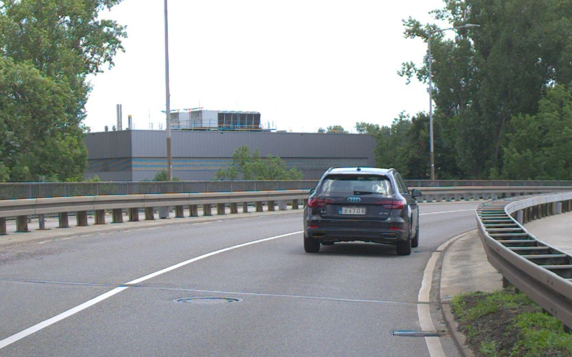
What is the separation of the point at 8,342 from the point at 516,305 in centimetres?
464

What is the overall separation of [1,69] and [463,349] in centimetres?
499

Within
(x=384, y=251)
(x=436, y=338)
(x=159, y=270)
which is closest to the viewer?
(x=436, y=338)

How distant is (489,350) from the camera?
488 inches

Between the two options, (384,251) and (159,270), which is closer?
(159,270)

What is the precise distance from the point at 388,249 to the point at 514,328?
13.7 m

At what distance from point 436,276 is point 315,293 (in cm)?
255

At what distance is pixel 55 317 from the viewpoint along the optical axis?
15.7 m

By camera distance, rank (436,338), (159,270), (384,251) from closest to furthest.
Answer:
(436,338) < (159,270) < (384,251)

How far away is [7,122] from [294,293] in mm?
5059

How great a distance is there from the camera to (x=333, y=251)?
25.9 m

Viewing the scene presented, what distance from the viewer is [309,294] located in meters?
18.3

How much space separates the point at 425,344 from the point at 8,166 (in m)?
4.29

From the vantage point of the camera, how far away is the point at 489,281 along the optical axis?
18.6 metres

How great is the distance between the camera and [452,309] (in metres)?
16.5

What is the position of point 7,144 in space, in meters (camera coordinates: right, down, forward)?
(-2.63, -0.32, 14.71)

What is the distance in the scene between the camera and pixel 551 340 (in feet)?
37.6

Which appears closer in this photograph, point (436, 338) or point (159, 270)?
point (436, 338)

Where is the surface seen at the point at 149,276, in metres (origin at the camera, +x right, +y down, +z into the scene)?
(-1.82, 1.30, 20.82)

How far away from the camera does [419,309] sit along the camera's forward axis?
16.6 metres

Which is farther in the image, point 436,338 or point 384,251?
point 384,251

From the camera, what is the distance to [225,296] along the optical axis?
18.2 metres

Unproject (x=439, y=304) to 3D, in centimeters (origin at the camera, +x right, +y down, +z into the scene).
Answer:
(168, 137, 1716)
